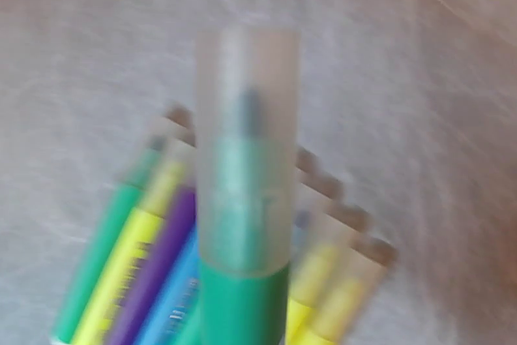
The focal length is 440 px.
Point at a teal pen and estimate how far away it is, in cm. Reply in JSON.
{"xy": [246, 69], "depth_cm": 5.7}
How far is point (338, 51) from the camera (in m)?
0.18
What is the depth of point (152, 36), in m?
0.22
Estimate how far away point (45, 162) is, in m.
0.24
